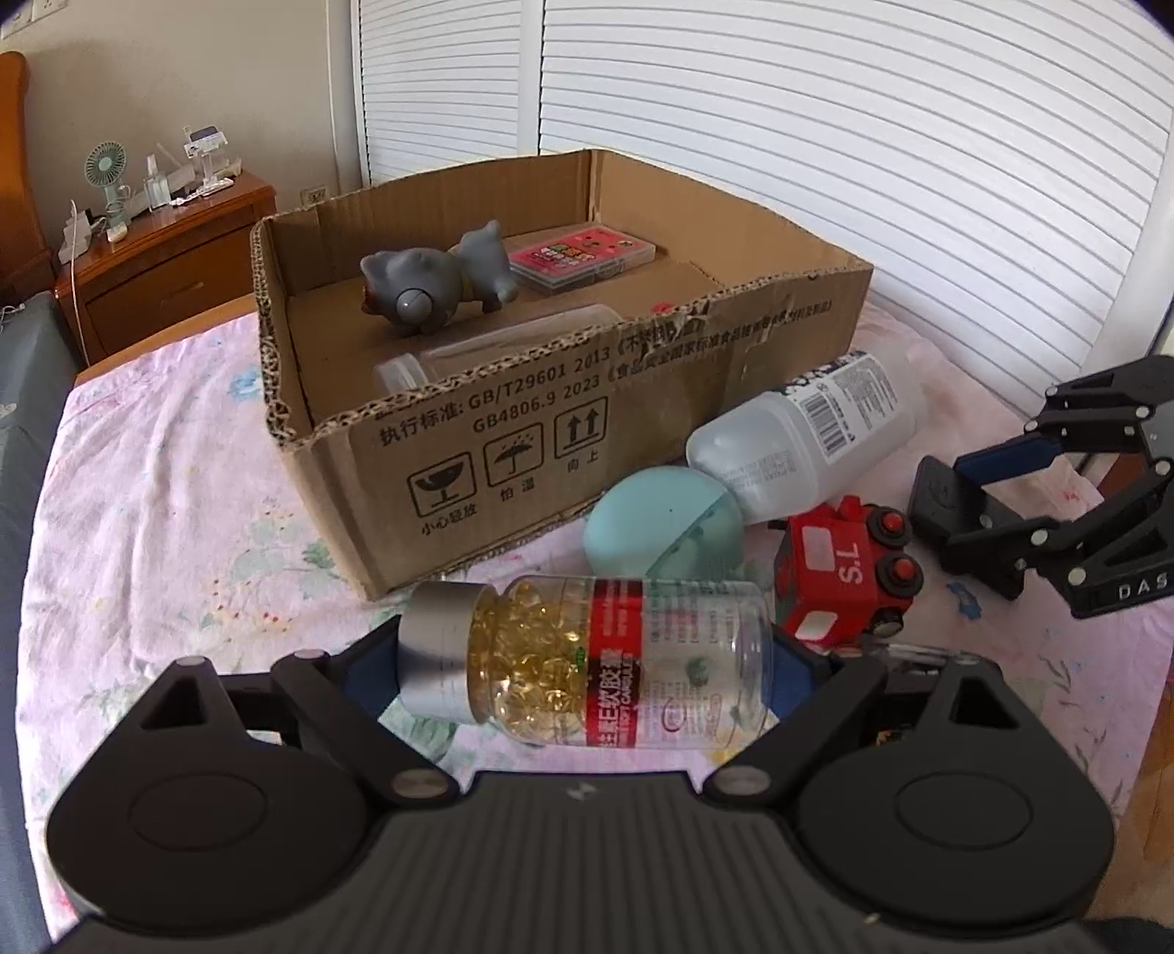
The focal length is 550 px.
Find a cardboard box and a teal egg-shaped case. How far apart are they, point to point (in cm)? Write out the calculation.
Cardboard box: at (588, 434), depth ≈ 18.1 cm
Teal egg-shaped case: at (654, 530), depth ≈ 18.1 cm
Offset in the image plane ≈ 3.8 cm
Depth offset = 18.1 − 18.1 = 0.0 cm
Distance = √(offset in the image plane² + depth offset²) = √(3.8² + 0.0²) = 3.8 cm
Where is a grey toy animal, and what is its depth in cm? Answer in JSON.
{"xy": [440, 282], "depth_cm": 23.7}
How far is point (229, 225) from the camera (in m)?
0.778
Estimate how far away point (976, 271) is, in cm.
37.3
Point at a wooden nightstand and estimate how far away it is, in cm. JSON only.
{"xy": [169, 243], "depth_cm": 70.5}
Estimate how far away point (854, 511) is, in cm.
18.1
